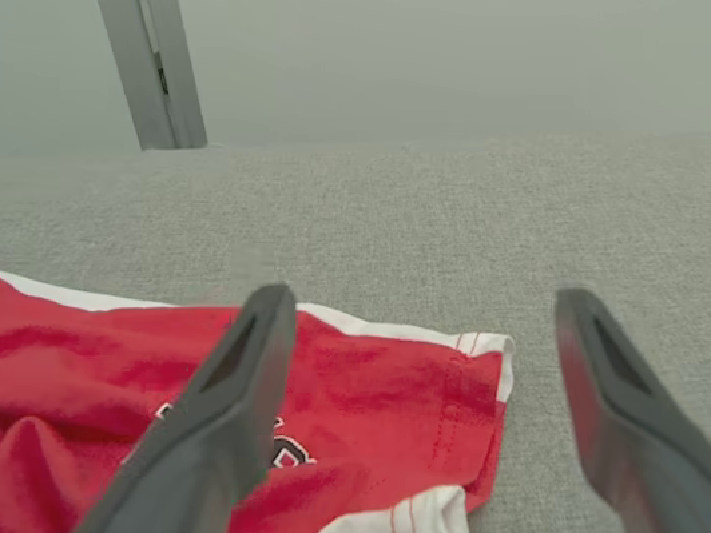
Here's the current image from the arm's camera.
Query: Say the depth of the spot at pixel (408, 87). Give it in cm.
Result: Approximately 71 centimetres
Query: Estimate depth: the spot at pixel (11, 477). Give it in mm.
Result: Approximately 182 millimetres
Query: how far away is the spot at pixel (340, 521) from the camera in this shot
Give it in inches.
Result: Approximately 6 inches
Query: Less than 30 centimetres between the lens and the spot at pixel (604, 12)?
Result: No
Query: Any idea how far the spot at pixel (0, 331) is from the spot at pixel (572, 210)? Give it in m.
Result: Approximately 0.26 metres
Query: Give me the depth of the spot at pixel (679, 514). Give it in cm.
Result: Approximately 7 centimetres
